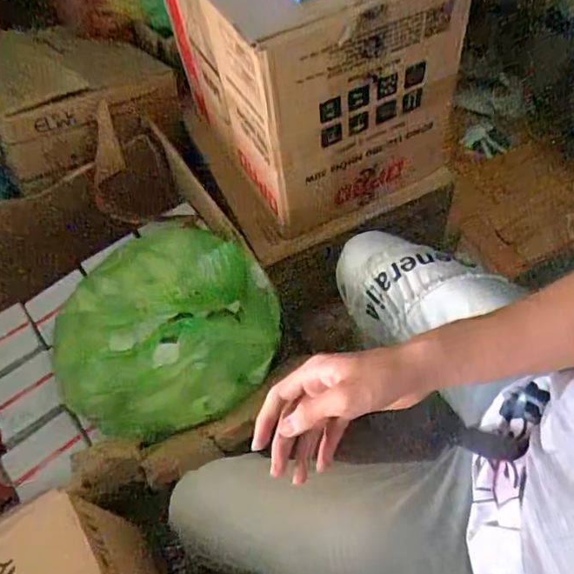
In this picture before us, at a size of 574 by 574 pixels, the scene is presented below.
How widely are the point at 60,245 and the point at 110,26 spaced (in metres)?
0.509

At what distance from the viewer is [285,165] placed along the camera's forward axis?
0.784m

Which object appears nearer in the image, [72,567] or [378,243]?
[72,567]

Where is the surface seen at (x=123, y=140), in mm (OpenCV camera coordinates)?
(-306, -277, 1017)

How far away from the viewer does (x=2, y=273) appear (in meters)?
1.059

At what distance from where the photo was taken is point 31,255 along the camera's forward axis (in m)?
1.068

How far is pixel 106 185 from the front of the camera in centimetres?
104.8

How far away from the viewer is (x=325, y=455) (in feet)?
1.745

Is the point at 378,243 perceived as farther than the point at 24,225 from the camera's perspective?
No

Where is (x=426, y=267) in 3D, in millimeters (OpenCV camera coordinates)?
(192, -28, 735)

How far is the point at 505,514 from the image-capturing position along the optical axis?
50.8 cm

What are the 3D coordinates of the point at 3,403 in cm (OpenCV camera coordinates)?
(-48.7, 19.8, 95.3)

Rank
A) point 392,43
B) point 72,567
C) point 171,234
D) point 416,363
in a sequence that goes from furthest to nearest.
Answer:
1. point 171,234
2. point 392,43
3. point 72,567
4. point 416,363

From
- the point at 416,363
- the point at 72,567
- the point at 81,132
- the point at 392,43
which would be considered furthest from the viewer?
the point at 81,132

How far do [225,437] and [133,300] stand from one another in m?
0.290

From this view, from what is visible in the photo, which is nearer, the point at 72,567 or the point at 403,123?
the point at 72,567

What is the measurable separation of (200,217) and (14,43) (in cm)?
45.2

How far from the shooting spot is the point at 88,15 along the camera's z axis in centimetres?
118.5

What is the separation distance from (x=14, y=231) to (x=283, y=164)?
575 mm

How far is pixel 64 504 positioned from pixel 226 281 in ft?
1.172

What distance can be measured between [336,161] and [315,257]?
7.39 inches

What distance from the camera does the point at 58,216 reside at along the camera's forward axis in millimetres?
1039

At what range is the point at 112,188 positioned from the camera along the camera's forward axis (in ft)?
3.453
